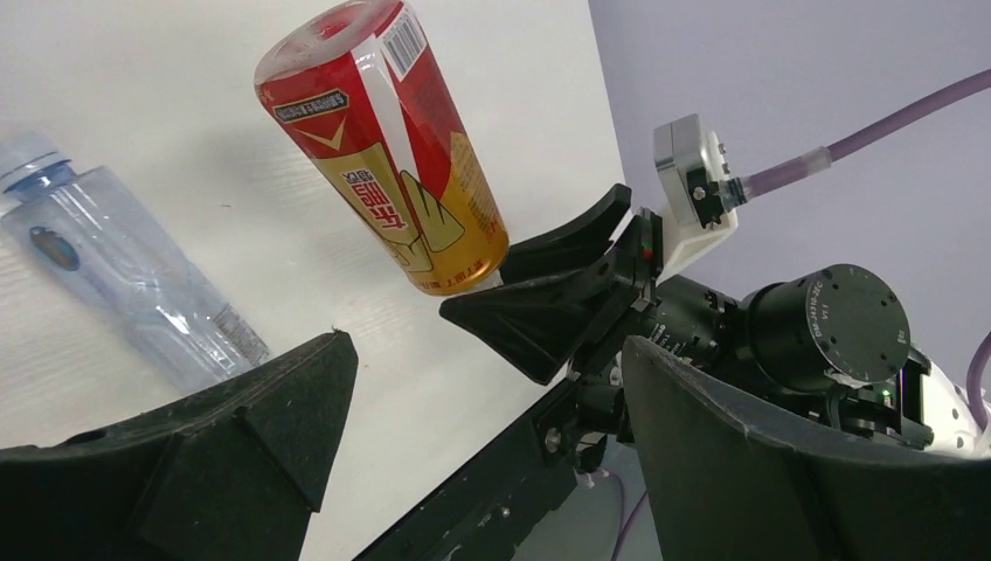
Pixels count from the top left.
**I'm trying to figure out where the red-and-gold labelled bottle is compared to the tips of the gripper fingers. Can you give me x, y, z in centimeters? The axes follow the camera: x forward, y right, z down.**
6.4, -4.4, -7.3

